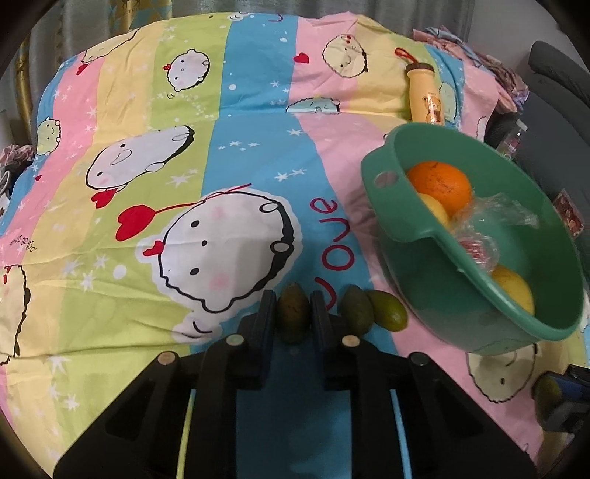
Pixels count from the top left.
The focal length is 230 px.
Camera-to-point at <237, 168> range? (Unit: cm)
21.1 cm
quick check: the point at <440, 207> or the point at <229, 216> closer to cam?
The point at <440, 207>
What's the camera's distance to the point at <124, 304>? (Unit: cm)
11.4 cm
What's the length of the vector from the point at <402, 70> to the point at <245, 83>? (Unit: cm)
31.4 cm
